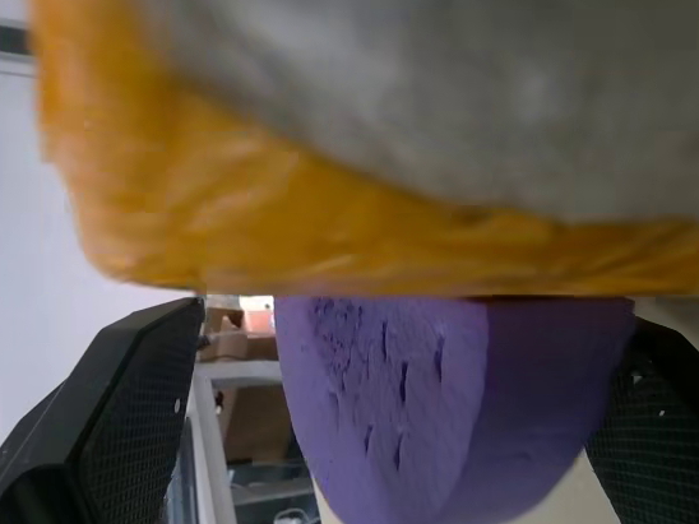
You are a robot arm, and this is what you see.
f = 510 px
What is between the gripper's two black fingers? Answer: A purple foam-like piece
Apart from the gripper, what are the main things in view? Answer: Purple foam-like piece, grey object with orange edging, white frame, brown boxes, pale wall
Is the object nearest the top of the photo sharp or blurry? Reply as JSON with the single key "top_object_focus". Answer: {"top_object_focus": "blurry"}
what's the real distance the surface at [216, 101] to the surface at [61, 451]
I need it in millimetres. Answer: About 43 mm apart.
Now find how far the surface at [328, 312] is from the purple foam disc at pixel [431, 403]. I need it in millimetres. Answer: It comes to 46 mm.
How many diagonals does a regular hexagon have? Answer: A regular hexagon has nine diagonals.
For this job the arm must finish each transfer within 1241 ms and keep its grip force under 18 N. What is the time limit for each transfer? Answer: Each transfer must be finished within 1241 ms.
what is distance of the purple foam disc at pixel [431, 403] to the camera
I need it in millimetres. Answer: The purple foam disc at pixel [431, 403] sits about 71 mm away.
